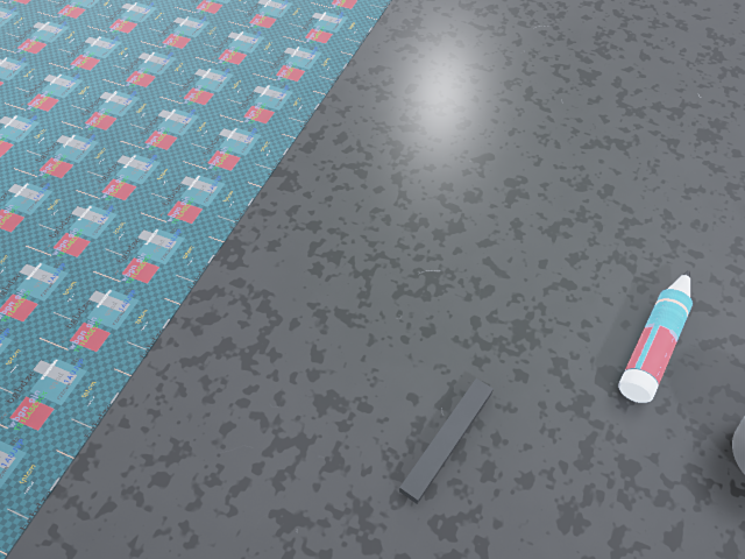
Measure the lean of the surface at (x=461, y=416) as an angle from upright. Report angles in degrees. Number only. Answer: 90
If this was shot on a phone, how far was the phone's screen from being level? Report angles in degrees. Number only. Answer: 35
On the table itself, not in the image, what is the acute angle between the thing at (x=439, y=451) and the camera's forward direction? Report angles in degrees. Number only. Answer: 35
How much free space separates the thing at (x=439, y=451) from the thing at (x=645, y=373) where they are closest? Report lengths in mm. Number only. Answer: 67
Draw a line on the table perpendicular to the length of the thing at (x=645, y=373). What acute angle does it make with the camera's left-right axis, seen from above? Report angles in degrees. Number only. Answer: 31
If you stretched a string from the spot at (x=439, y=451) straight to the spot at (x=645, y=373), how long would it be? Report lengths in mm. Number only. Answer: 115
